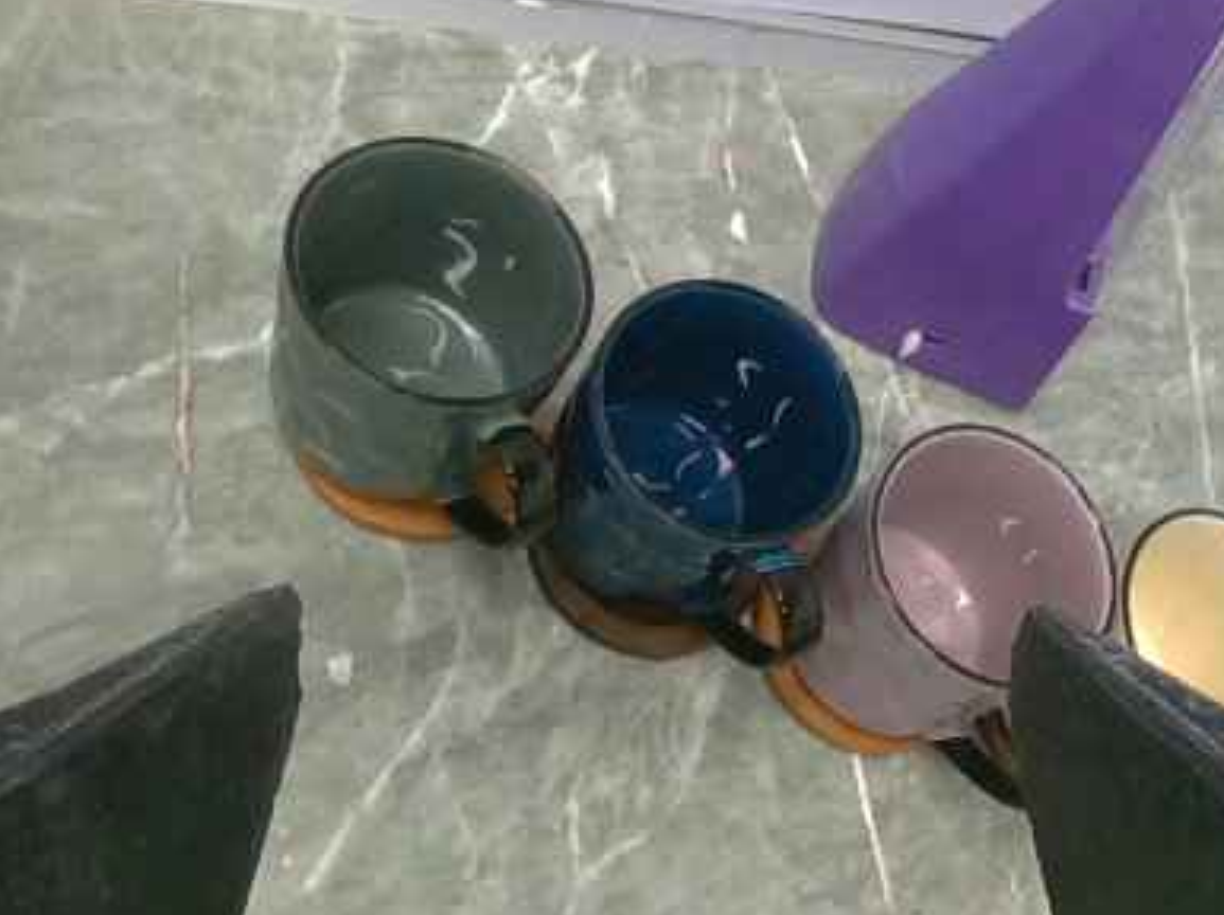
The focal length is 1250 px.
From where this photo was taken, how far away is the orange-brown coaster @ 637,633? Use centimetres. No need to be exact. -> 43 cm
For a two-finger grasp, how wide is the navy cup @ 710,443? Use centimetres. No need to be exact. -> 9 cm
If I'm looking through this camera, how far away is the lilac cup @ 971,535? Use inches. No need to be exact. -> 18 in
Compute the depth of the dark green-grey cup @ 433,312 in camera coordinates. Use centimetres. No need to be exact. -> 43 cm
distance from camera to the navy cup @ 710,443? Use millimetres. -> 446 mm
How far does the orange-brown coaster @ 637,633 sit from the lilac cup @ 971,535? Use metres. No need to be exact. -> 0.12 m
